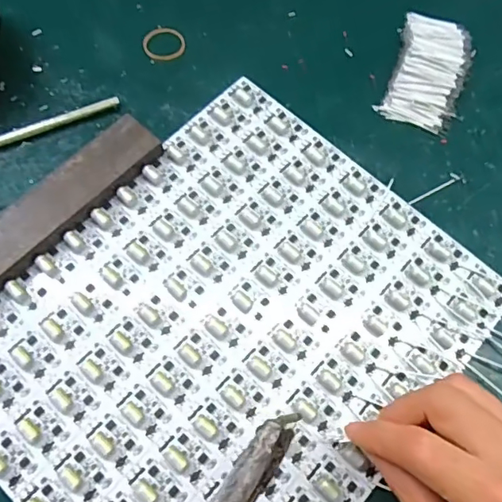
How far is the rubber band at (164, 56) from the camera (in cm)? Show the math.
Edges: (142, 44), (186, 44)
Physical size: about 3.3 cm
Size in the image = 186 - 142 = 44 px
Focal length: about 510 px
Depth = focal length * physical size / size in the image = 510 * 3.3 / 44 = 38.2 cm
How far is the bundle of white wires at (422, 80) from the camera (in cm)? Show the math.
Edges: (443, 20), (410, 124)
Physical size: about 8.1 cm
Size in the image = sqrt((443 - 410)^2 + (124 - 20)^2) = 109 px
Depth = focal length * physical size / size in the image = 510 * 8.1 / 109 = 37.9 cm
